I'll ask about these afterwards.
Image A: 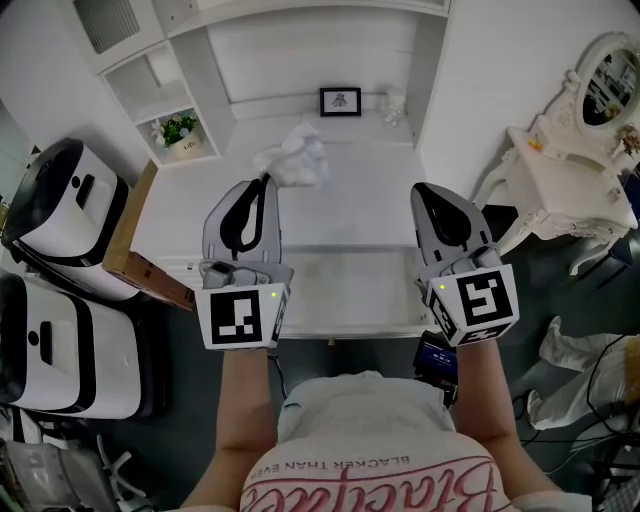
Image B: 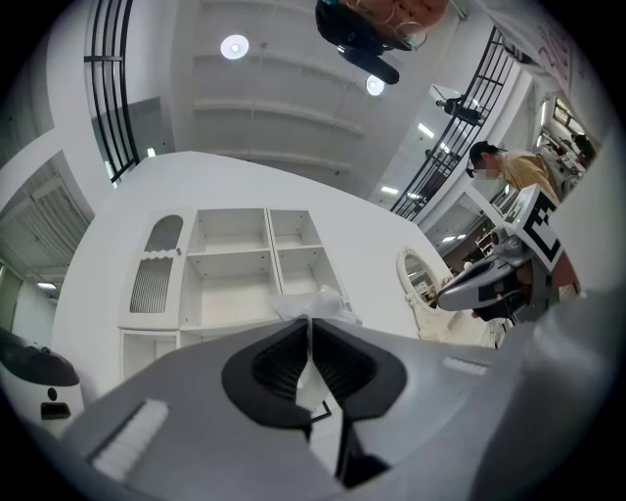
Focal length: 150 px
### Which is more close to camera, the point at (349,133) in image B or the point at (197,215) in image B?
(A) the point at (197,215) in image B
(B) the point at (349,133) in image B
A

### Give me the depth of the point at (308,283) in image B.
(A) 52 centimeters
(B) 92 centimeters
B

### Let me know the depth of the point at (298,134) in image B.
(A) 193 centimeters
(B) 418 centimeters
B

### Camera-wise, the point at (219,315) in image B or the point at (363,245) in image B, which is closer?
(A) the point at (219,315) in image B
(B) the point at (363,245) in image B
A

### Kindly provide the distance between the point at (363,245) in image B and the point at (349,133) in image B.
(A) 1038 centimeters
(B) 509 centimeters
B

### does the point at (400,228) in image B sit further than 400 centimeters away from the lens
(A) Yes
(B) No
B

